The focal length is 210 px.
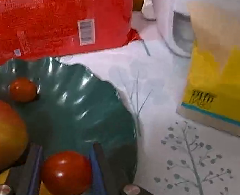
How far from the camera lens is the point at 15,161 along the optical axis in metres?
0.15

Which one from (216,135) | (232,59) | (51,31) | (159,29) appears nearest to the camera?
(232,59)

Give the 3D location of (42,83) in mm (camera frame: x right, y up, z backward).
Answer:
(-90, 16, -234)

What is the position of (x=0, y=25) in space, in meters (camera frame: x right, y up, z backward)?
(-0.144, 0.091, -0.220)

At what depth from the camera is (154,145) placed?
196 millimetres

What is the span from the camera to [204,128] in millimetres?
211

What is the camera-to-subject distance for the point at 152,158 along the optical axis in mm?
185

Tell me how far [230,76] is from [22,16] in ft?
0.78

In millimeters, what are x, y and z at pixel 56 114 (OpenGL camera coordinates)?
(-64, -18, -208)

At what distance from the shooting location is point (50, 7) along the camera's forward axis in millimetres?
226

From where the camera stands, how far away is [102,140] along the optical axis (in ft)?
0.61

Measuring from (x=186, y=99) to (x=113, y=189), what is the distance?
0.15m

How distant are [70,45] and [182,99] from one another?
0.17 metres

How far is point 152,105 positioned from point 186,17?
0.394 ft

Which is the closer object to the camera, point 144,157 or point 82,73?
point 144,157

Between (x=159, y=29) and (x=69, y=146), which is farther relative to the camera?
(x=159, y=29)

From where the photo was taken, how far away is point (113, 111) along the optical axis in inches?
7.81

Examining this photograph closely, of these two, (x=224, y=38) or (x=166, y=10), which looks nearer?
(x=224, y=38)

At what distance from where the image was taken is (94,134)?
0.628 ft

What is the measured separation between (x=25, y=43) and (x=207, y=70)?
8.79 inches

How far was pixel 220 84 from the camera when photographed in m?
0.18

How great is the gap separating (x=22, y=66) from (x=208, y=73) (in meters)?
0.21

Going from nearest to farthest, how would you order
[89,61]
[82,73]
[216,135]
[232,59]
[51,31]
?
1. [232,59]
2. [216,135]
3. [82,73]
4. [51,31]
5. [89,61]
